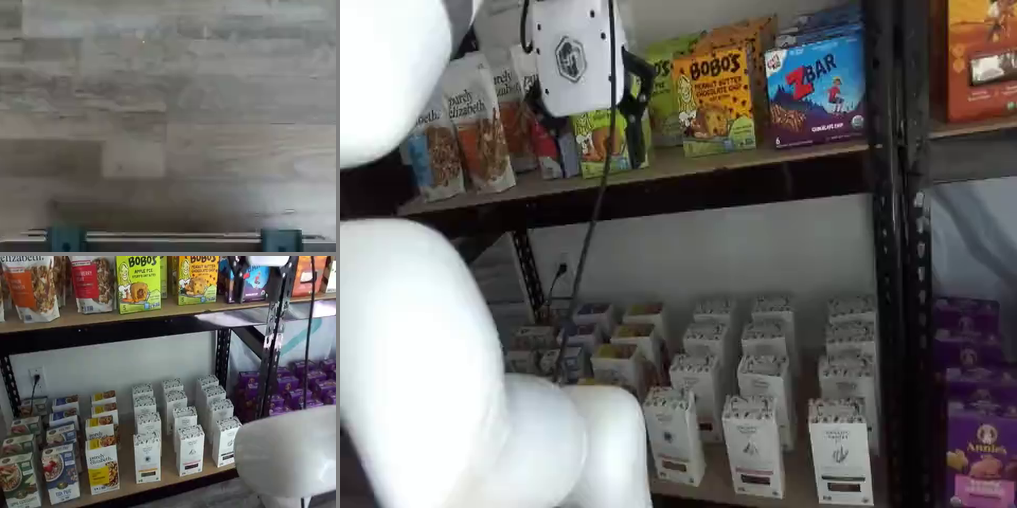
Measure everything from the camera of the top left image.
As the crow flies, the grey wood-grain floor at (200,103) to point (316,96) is 0.195 metres.
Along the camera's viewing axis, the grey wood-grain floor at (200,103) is 1.006 metres out.
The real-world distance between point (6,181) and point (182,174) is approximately 0.296 metres.
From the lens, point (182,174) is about 0.993 metres away.
